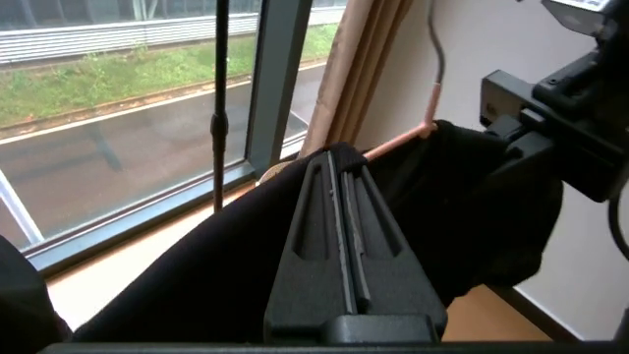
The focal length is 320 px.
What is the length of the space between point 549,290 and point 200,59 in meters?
1.627

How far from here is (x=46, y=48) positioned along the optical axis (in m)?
0.850

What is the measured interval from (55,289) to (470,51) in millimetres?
1733

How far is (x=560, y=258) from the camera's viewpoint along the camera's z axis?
1194 millimetres

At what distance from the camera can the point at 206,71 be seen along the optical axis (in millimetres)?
1207

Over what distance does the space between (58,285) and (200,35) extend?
3.225 feet

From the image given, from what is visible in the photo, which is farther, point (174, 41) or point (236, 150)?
point (236, 150)

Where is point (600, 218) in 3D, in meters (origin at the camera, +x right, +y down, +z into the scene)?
(0.990, 0.142, 1.071)

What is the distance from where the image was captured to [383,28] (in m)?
1.286

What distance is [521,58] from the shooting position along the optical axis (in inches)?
44.30

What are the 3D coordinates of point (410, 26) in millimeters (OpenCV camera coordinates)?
(452, -684, 1427)

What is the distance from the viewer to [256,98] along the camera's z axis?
140.7 cm

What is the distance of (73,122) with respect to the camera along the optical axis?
100.5 centimetres

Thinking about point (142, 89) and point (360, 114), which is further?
point (360, 114)

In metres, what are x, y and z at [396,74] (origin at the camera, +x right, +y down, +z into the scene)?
(0.422, -0.506, 1.555)

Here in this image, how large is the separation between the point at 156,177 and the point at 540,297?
167.6 centimetres

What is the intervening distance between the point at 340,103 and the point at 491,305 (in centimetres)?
109.9

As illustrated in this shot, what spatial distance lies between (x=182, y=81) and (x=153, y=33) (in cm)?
19.2

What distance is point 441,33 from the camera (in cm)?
129.6

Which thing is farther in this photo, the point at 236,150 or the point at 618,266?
the point at 236,150

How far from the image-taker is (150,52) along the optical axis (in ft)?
3.388
